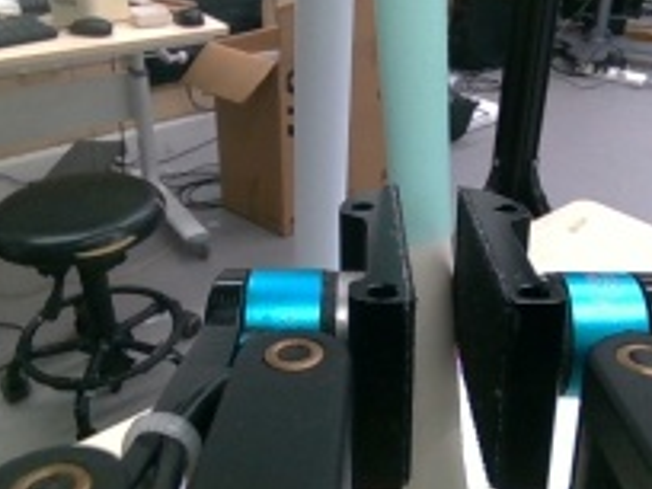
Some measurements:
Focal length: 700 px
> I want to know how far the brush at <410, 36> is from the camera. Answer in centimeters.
approximately 11.8 cm
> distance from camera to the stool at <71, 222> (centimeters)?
approximately 125.0 cm
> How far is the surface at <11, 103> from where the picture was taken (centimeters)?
approximately 189.1 cm
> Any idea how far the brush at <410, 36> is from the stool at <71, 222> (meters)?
approximately 1.223 m
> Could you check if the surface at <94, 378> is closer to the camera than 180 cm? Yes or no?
yes
